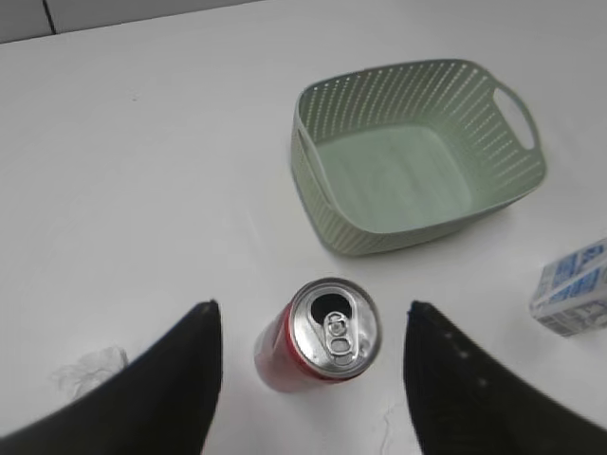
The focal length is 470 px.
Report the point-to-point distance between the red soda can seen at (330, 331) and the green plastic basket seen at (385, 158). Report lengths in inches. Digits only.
10.5
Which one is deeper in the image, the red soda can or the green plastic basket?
green plastic basket
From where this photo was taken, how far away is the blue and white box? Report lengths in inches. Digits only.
15.5
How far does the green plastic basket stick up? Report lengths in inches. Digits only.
3.7
